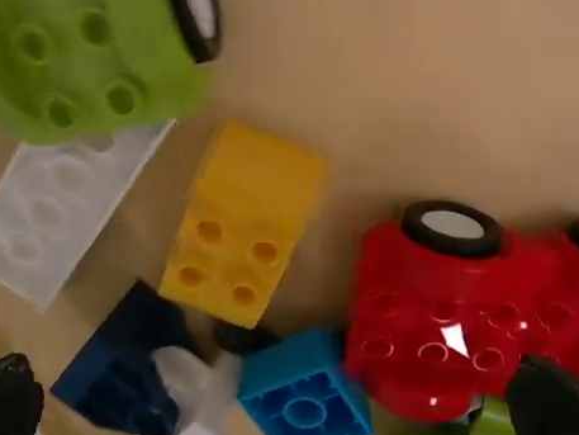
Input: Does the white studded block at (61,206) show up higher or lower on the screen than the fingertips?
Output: In the picture, the white studded block at (61,206) appears higher than the fingertips.
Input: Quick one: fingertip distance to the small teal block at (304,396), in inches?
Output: About 2.4 in from the small teal block at (304,396).
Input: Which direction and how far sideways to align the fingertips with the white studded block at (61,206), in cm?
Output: For the white studded block at (61,206): 6.3 cm to the left.
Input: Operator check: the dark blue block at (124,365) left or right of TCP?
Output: That's left.
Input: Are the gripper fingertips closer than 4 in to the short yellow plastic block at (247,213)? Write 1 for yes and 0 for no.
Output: 1
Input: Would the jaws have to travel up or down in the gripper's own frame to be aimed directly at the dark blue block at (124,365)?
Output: To aim directly at the dark blue block at (124,365), the end effector must shift, in its own frame, down.
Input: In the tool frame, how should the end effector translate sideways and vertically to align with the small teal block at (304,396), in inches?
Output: To line the gripper up with the small teal block at (304,396) in its own frame, it should move 0.4 in to the right and 1.8 in down.
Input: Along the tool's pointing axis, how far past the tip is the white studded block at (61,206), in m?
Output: The white studded block at (61,206): 0.064 m.
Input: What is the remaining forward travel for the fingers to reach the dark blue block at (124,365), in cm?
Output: Around 4.2 cm forward.
